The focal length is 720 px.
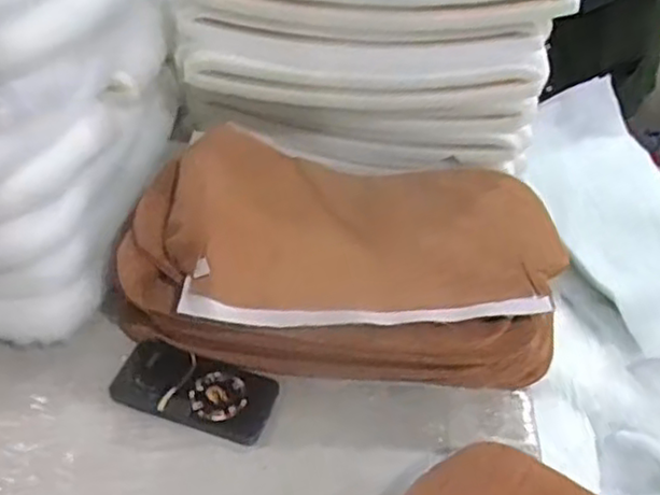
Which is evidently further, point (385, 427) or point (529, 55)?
point (529, 55)

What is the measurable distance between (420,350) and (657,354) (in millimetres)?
768

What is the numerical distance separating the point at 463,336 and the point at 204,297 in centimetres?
26.4

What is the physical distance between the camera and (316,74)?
943 mm

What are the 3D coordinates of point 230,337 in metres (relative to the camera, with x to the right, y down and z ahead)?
(-0.100, 0.091, 0.730)

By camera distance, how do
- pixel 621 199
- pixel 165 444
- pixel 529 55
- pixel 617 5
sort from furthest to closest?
pixel 617 5 → pixel 621 199 → pixel 529 55 → pixel 165 444

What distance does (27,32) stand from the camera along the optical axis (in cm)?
61.5

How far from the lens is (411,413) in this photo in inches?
30.12

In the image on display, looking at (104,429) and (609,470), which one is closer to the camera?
(104,429)

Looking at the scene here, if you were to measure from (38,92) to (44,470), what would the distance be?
1.153 ft

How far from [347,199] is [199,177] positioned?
0.19 metres

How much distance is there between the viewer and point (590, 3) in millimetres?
1530

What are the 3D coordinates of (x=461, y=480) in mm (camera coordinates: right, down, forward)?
(116, 205, 638)

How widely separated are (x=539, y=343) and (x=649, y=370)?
59.2 centimetres

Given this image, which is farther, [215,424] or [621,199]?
[621,199]

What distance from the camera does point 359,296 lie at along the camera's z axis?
0.81 metres

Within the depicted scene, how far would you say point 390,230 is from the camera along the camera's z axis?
856 mm

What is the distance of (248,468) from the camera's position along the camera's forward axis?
705mm

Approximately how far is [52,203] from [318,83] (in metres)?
0.39

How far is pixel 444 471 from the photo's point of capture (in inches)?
25.47

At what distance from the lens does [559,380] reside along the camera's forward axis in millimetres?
1117

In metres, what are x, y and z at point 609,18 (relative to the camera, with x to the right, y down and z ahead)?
(0.586, -0.479, 1.511)

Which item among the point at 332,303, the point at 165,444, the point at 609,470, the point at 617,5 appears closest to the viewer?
the point at 165,444
